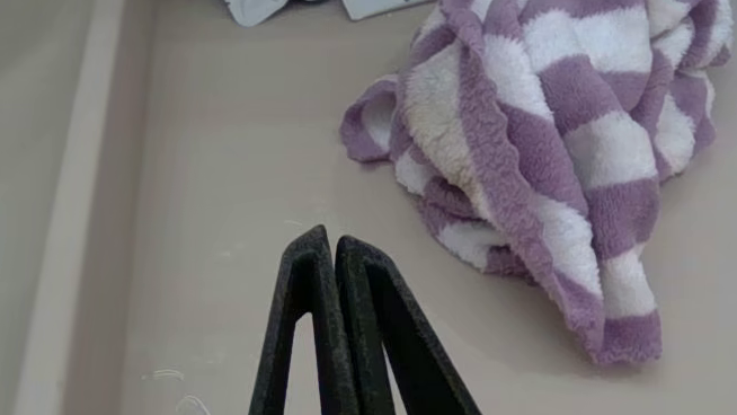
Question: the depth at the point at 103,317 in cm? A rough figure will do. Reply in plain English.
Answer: It's 27 centimetres away.

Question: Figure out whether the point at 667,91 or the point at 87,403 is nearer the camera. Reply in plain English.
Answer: The point at 87,403 is closer.

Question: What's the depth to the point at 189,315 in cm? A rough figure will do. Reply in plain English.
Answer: Looks like 30 centimetres.

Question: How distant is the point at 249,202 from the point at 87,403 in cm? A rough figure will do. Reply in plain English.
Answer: Somewhere around 14 centimetres.

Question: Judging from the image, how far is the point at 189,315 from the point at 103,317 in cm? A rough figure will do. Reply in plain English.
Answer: approx 4 centimetres

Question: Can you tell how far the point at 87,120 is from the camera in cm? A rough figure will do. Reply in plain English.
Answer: It's 30 centimetres away.

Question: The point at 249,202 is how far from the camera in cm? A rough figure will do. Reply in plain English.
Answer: Depth: 35 centimetres.

